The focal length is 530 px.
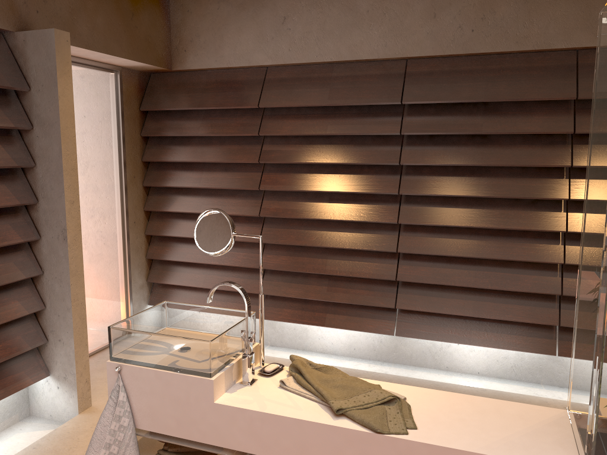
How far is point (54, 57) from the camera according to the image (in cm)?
257

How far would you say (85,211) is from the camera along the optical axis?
3.53m

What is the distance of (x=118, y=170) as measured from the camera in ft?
12.5

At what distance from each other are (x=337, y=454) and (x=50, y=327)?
6.33 ft

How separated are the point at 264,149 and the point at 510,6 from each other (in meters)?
1.77

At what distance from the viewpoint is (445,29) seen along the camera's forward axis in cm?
320

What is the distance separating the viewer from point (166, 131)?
390 cm

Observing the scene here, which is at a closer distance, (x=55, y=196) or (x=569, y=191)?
(x=55, y=196)

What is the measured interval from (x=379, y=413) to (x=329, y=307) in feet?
6.93

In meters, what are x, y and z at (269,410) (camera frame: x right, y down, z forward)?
(-0.11, 0.58, 1.66)

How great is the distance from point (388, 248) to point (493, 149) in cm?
89

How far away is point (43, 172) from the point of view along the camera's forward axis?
2695mm

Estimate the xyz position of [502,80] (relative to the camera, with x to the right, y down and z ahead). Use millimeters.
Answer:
(1184, -874, 3119)

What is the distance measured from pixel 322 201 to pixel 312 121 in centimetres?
54

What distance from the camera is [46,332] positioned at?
2.84m

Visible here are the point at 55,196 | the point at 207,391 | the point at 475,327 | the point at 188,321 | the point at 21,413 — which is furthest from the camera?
the point at 475,327

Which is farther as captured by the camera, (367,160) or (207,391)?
(367,160)

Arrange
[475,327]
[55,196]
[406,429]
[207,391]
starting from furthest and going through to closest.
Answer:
1. [475,327]
2. [55,196]
3. [207,391]
4. [406,429]

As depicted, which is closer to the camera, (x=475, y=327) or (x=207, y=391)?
(x=207, y=391)

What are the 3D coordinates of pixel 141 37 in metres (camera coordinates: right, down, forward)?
(-1.09, -1.28, 3.55)

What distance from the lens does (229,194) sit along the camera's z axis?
3.87m

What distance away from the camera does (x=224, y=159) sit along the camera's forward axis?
3.76 meters

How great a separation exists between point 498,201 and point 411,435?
2.08 m
